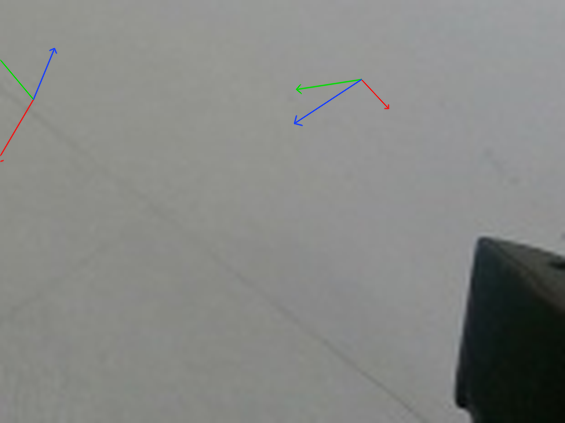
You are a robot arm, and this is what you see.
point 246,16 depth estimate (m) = 0.255
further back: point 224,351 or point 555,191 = point 555,191
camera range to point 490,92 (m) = 0.255
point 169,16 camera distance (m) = 0.246
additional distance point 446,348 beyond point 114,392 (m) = 0.029
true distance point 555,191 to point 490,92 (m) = 0.042
